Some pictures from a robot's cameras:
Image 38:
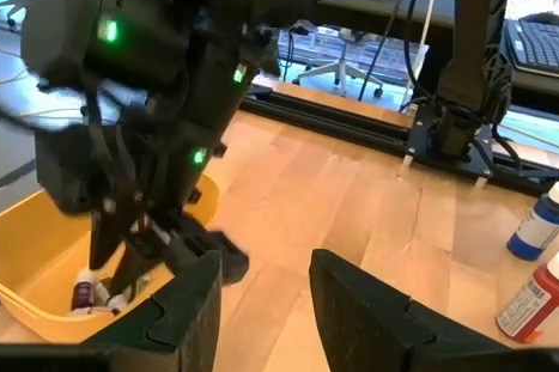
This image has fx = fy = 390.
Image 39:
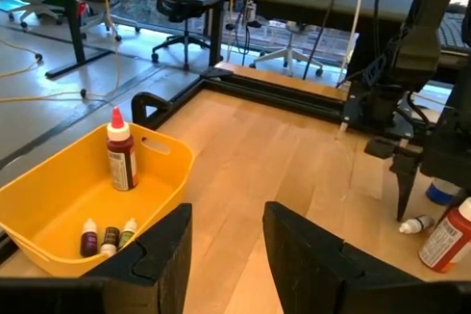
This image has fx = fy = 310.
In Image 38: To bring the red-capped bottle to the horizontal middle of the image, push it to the left.
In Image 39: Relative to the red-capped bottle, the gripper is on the right.
